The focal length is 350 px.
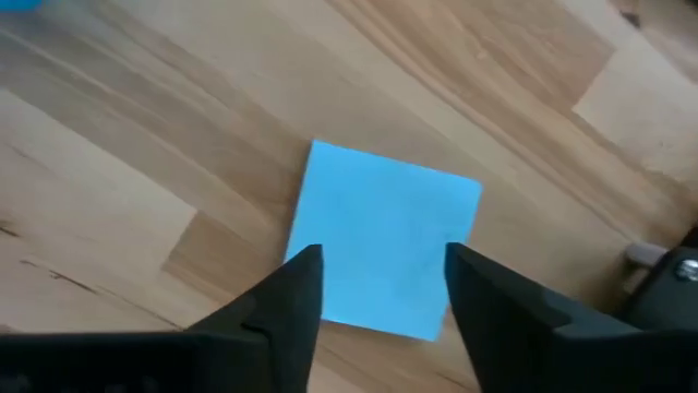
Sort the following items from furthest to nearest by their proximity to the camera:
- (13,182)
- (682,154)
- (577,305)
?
(682,154)
(13,182)
(577,305)

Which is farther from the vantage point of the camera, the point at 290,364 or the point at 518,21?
the point at 518,21

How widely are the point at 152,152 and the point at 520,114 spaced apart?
0.532ft

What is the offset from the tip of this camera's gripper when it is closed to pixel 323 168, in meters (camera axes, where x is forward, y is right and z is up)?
(0.042, -0.025, 0.031)

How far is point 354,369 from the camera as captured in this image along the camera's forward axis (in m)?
0.170

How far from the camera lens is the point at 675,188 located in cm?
17.0

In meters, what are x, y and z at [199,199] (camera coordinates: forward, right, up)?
(0.152, -0.068, -0.001)

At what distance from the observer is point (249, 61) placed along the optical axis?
0.480ft

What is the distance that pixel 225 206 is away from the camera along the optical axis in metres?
0.154

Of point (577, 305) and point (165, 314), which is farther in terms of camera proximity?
point (165, 314)

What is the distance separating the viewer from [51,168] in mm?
145

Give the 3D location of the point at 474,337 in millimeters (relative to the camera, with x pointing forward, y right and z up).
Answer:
(86, 29, -34)

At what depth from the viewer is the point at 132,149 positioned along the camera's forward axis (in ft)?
0.483

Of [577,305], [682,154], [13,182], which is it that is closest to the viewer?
[577,305]

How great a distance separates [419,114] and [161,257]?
13.0cm

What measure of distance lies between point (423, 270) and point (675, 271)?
0.111m

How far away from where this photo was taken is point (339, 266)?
0.511ft

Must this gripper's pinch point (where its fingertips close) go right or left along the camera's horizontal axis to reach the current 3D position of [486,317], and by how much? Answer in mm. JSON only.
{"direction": "right", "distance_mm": 19}

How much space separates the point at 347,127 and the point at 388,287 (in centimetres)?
7.4

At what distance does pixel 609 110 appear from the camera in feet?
0.531

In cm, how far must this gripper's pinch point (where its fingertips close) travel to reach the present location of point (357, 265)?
5.0

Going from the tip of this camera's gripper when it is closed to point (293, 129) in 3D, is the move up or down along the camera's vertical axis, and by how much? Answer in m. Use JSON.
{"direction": "up", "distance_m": 0.048}

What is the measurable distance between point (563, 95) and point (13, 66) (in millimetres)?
231

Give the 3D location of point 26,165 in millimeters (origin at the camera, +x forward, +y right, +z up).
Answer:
(144, -136, 13)

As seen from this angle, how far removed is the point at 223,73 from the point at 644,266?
217mm

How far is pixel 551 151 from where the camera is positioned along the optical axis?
0.162 metres
